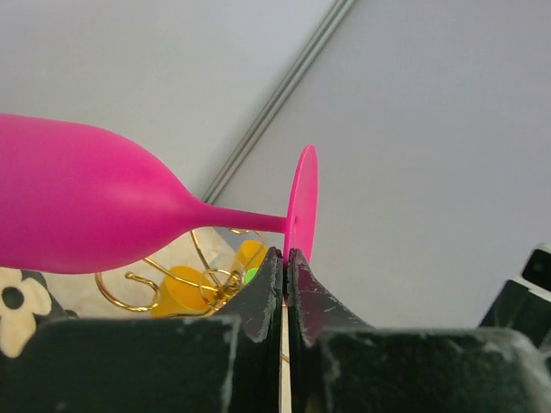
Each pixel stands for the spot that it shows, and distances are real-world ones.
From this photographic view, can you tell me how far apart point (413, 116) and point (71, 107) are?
648mm

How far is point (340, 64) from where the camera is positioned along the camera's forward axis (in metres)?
0.83

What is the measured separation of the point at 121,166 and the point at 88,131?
27 millimetres

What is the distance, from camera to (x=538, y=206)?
0.68 meters

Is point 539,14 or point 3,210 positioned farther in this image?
point 539,14

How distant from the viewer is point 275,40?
0.76 meters

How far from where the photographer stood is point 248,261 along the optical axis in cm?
69.2

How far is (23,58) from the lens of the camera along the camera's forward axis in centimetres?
43.0

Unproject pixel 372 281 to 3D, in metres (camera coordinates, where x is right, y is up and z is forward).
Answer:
(0.239, -0.184, 0.861)

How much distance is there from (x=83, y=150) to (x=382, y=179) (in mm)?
740

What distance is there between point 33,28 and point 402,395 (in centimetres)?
52.9

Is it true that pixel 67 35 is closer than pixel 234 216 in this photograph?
No

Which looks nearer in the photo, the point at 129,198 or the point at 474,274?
the point at 129,198

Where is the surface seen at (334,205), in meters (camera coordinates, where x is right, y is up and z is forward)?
(0.147, 0.003, 0.881)

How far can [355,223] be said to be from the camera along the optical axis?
2.830 feet

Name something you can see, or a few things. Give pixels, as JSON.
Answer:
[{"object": "pink wine glass", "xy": [72, 211]}]

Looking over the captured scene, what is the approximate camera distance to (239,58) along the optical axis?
0.72 meters

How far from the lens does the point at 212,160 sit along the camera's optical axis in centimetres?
93.3
